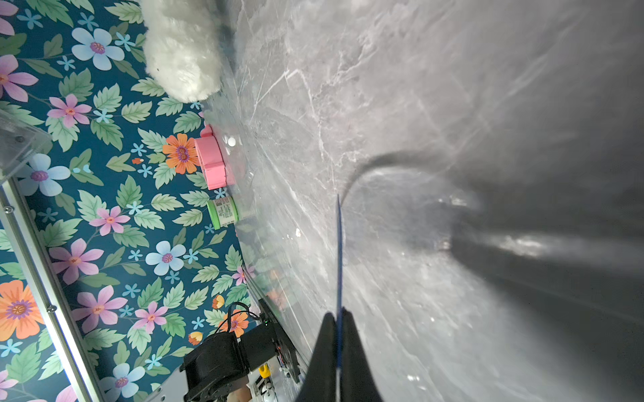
camera-to-pixel [302, 272] distance: 25.5 cm.
distant one of pixel [504, 146], pixel [346, 100]: Pixel [346, 100].
distance between pixel [504, 146] and pixel [514, 265]: 3.8 cm.
